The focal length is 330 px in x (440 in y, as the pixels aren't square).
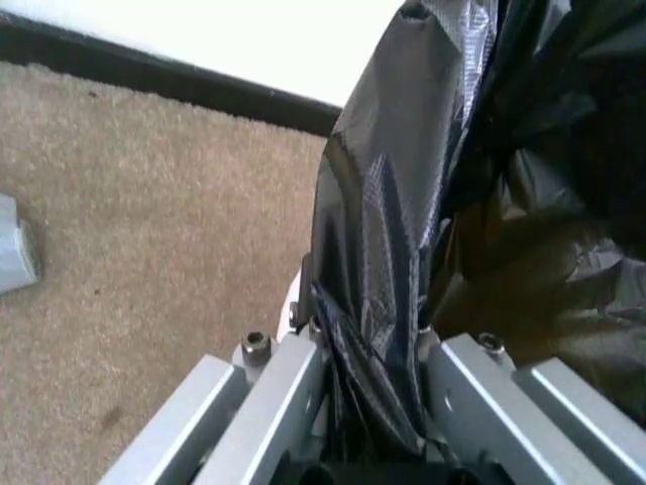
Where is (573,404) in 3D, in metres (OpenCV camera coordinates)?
(0.054, 0.026, 0.069)

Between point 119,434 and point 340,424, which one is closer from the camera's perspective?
point 340,424

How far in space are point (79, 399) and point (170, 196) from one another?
0.19 meters

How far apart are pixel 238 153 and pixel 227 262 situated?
0.12 m

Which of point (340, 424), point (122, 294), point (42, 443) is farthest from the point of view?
point (122, 294)

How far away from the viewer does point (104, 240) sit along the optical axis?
0.36 m

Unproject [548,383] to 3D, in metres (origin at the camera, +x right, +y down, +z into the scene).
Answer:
(0.052, 0.024, 0.074)

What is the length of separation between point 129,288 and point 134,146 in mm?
138

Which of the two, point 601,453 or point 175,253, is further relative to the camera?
point 175,253

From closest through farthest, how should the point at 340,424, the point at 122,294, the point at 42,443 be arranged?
the point at 340,424 → the point at 42,443 → the point at 122,294

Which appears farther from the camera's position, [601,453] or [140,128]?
[140,128]

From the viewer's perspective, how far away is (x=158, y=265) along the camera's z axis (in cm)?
37.6

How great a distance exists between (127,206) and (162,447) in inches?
14.86

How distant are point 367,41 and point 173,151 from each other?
276 mm

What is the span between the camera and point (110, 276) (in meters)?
0.35

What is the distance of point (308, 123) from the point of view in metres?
0.52

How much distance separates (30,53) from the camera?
1.204 ft

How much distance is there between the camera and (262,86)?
458mm

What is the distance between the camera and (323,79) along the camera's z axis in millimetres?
465

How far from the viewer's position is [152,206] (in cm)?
39.2

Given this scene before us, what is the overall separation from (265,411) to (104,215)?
0.38m

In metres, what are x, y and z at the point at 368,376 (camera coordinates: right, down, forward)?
(0.013, 0.026, 0.086)

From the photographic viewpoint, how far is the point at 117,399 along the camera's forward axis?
12.68 inches
